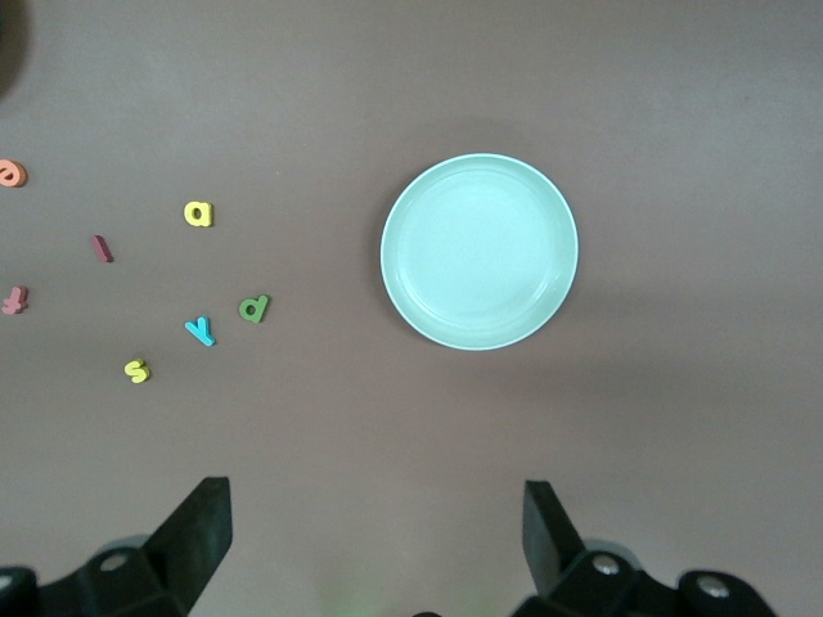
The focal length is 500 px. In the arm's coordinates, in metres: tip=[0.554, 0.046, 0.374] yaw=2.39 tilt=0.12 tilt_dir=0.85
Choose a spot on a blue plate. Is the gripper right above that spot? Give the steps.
Blue plate: pixel (479, 250)
Going straight down, the gripper lands at: (399, 287)
Gap right in the image ≈ 0.083 m
Gap up in the image ≈ 0.038 m
Image right, in the arm's axes = (cos(yaw), sin(yaw)) = (cos(2.39), sin(2.39)) = (-0.731, 0.683)
Image up, in the arm's axes = (-sin(yaw), cos(yaw)) = (-0.683, -0.731)
Move = gap right × image right + gap up × image up = 0.083 × (-0.731, 0.683) + 0.038 × (-0.683, -0.731) = (-0.087, 0.029) m
Target = tip + move = (0.554, 0.046) + (-0.087, 0.029) = (0.467, 0.075) m
Length of the move = √((-0.087)² + 0.029²) = 0.092 m
Lined up (within 0.02 m)? 0.092 ≥ 0.02, so no
